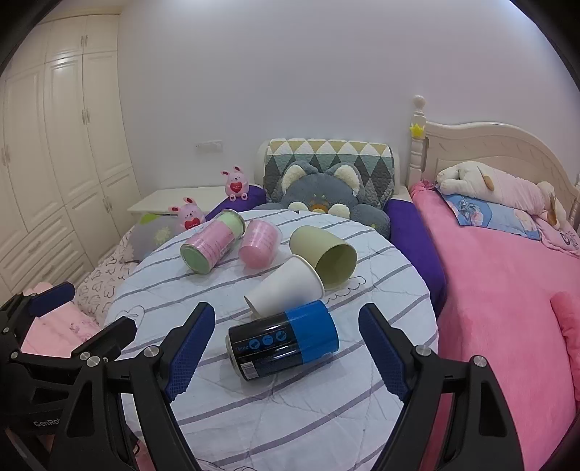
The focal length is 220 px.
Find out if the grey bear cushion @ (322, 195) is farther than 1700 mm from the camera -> no
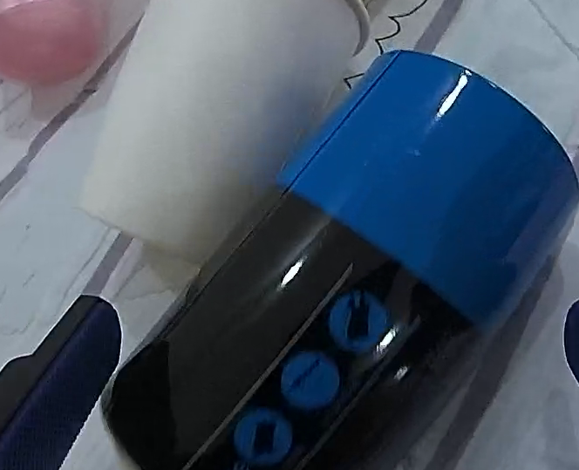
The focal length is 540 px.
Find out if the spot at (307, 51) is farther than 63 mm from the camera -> yes
